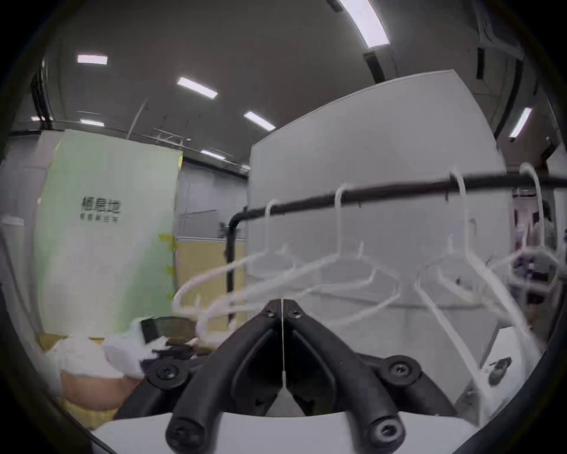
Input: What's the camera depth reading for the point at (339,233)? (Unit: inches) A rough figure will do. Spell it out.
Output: Twenty-two inches
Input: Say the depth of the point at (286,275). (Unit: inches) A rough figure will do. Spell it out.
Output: Twenty-eight inches
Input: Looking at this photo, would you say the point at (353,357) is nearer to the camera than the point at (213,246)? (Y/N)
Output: Y
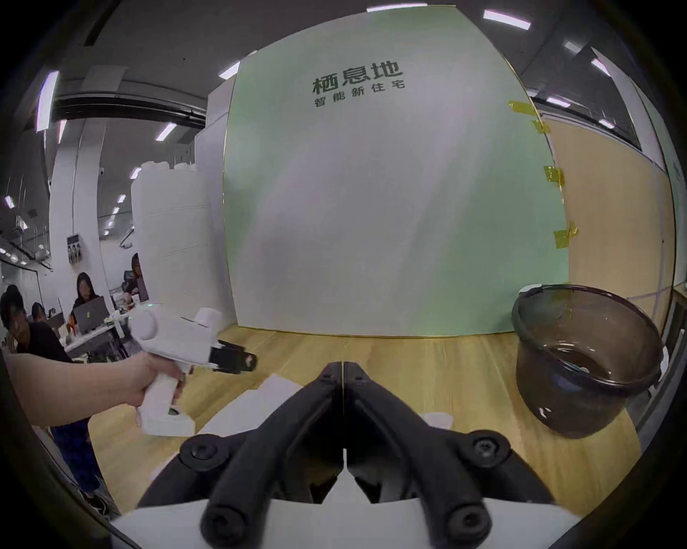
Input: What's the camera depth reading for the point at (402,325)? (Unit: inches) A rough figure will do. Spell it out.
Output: Twenty-one inches
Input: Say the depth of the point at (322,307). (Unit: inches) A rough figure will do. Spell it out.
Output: Twenty-four inches
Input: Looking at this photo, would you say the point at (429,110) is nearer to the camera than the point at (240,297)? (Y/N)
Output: Y
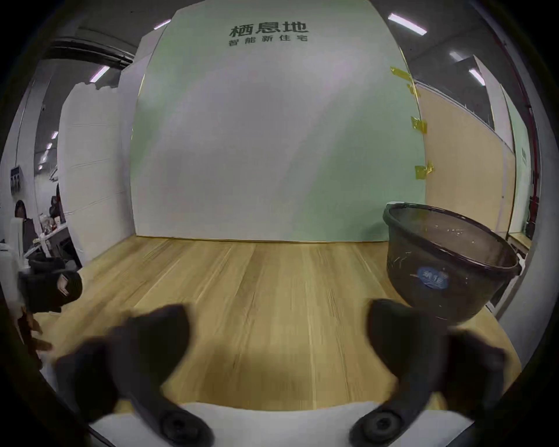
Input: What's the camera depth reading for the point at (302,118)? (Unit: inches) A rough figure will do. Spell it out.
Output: Seventeen inches
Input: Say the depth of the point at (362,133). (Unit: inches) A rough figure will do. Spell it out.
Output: Seventeen inches
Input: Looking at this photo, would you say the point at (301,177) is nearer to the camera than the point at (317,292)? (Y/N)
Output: N
